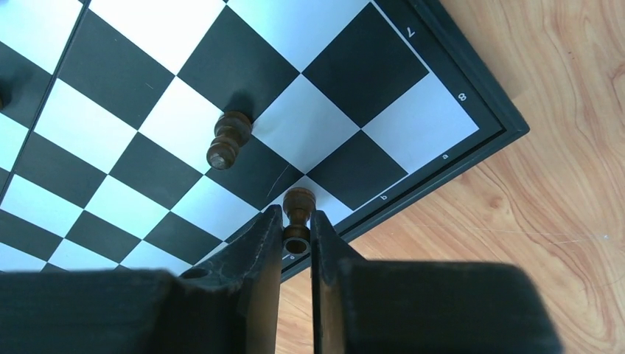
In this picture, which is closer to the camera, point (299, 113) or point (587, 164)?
point (299, 113)

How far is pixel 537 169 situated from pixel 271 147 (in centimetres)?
14.5

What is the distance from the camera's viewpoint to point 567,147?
16.2cm

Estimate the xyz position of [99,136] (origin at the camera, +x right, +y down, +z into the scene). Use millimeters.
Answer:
(-97, -18, 145)

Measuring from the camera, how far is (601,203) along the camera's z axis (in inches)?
7.23

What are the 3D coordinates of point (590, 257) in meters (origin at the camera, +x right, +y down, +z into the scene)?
(0.192, 0.056, 0.214)

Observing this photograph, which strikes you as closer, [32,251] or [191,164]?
[191,164]

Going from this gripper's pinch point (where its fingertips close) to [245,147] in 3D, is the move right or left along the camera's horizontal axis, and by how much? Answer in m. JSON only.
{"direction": "left", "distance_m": 0.023}

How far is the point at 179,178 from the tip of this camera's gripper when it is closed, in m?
0.063

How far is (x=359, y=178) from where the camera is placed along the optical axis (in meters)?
0.155

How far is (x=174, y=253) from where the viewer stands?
0.647 feet

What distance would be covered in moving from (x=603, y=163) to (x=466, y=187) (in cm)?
6.9

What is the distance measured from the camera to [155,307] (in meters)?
0.034

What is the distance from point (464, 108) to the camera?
0.130 meters

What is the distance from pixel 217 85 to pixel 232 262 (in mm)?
77

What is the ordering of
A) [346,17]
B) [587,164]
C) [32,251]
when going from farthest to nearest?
[32,251], [587,164], [346,17]

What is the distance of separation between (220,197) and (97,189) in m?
0.065

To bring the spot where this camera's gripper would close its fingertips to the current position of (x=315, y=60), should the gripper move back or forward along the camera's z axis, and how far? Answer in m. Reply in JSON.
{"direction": "back", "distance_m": 0.029}

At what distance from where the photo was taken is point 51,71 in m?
0.127

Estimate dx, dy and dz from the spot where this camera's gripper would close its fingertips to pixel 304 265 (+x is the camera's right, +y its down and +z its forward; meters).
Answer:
(0.003, 0.038, 0.047)

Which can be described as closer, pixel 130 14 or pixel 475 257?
pixel 130 14

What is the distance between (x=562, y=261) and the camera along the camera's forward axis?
21.8 centimetres

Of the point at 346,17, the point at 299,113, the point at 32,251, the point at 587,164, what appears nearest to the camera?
the point at 346,17

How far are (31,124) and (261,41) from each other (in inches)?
4.53

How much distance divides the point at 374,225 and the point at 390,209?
0.044 feet

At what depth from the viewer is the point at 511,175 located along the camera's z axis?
17.4 centimetres

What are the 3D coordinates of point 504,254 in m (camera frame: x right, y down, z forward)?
(0.134, 0.054, 0.215)
